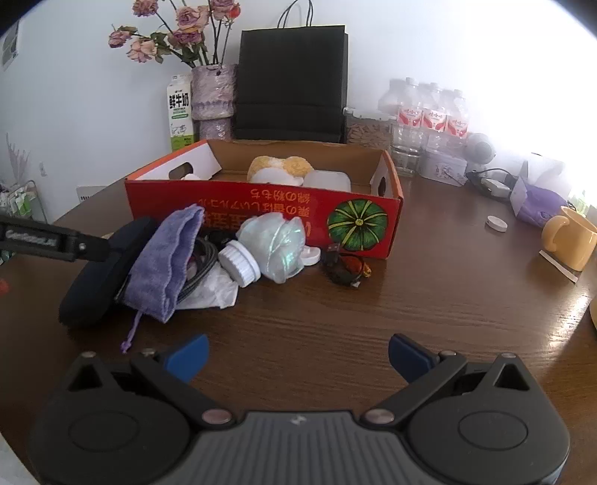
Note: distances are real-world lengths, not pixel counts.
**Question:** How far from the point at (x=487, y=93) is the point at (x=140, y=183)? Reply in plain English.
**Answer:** Approximately 30.7 inches.

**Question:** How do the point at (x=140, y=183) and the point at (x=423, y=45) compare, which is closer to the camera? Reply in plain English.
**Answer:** It's the point at (x=140, y=183).

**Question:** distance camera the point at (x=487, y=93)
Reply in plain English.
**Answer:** That's 18.8 inches.

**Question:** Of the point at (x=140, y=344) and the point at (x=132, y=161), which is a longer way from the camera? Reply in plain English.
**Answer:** The point at (x=132, y=161) sits farther back.

